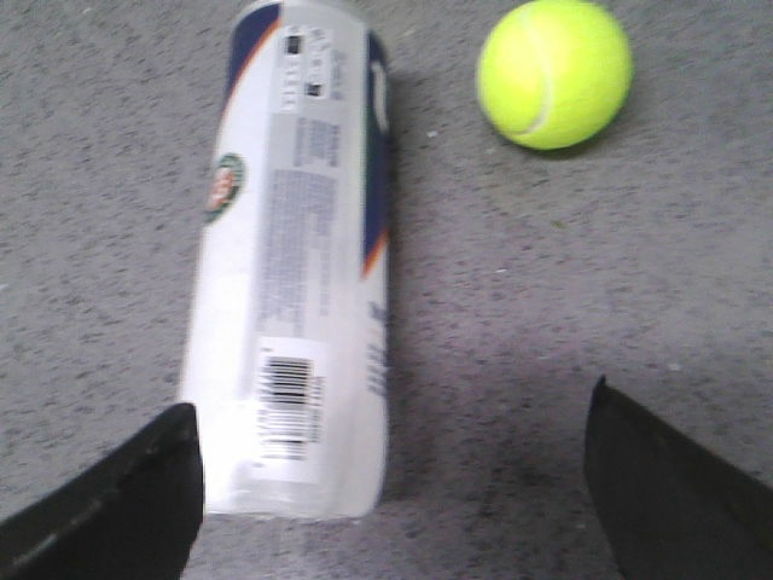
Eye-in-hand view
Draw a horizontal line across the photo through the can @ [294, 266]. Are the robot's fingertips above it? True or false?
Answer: False.
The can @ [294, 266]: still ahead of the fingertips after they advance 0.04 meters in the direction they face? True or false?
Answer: True
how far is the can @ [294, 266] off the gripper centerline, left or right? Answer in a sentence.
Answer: Lining my fingers up with the can @ [294, 266] takes a sideways move of 3.1 centimeters to the left.
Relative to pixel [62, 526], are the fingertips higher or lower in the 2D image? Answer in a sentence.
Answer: In the 2D image, the fingertips appear higher than pixel [62, 526].
